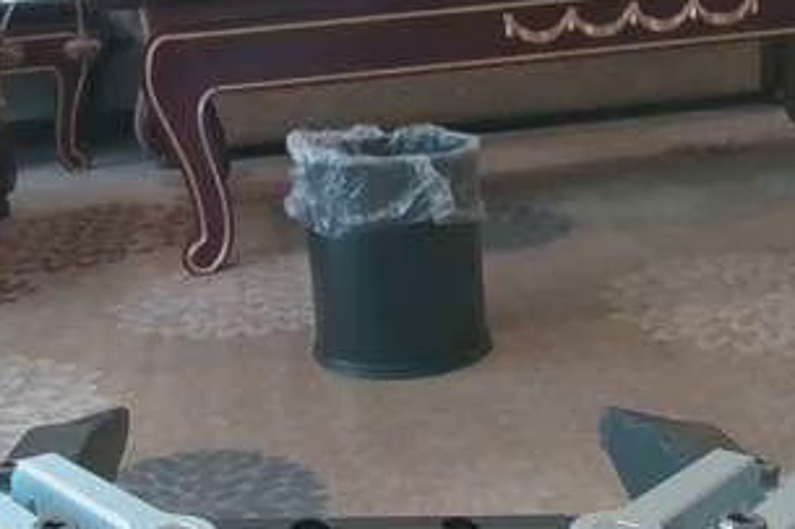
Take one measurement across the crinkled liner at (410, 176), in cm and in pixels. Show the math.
Physical size ≈ 21.2 cm
Endpoints: (294, 185), (476, 171)
Size in pixels = √((476 - 294)² + (185 - 171)²) = 183 px
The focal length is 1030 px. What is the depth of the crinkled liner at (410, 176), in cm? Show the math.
Distance from the camera = focal length · physical size / size in pixels = 1030 · 21.2 / 183 = 119.3 cm
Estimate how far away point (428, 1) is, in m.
1.723
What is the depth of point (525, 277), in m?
1.576
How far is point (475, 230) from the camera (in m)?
1.196
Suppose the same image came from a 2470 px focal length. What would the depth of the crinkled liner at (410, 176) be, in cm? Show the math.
Distance from the camera = focal length · physical size / size in pixels = 2470 · 21.2 / 183 = 286.1 cm
